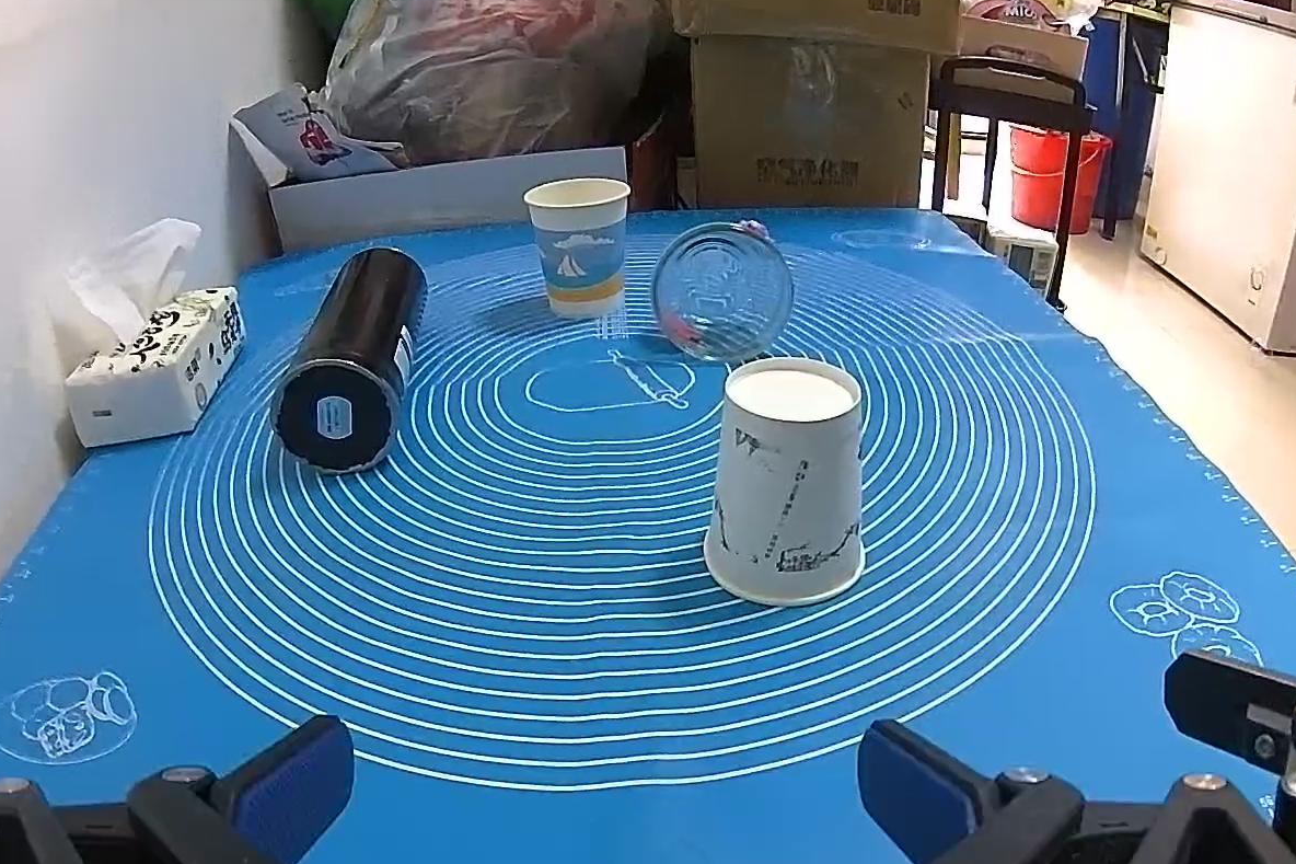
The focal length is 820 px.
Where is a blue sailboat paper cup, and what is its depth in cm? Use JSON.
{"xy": [580, 215], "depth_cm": 49.9}
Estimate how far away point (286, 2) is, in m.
0.770
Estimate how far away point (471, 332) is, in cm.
54.9
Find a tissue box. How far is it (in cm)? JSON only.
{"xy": [148, 388], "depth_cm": 44.4}
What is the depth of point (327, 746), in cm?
12.7
